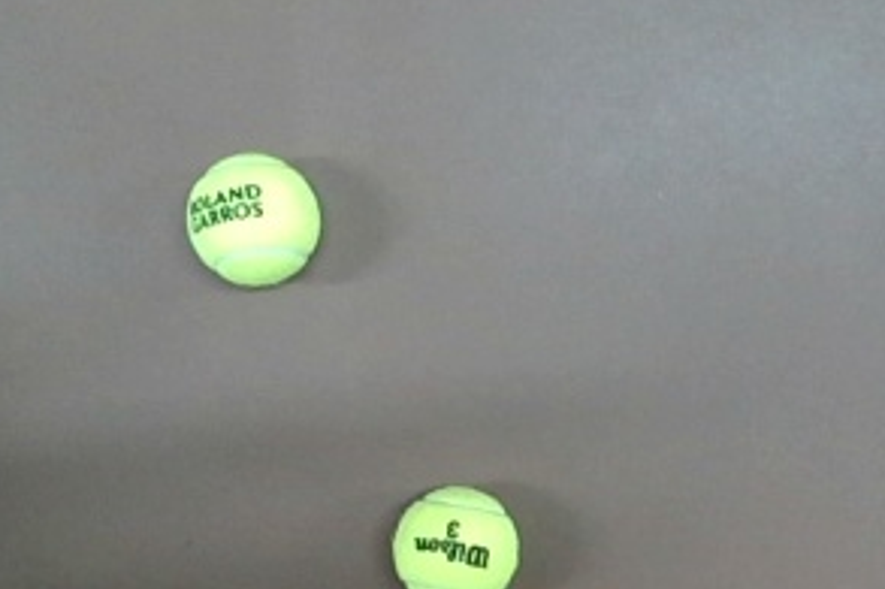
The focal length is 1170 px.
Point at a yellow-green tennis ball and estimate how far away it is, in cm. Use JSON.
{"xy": [252, 203], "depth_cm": 58.7}
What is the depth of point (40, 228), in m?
0.650
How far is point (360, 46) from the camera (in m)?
0.634
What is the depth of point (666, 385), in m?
0.662
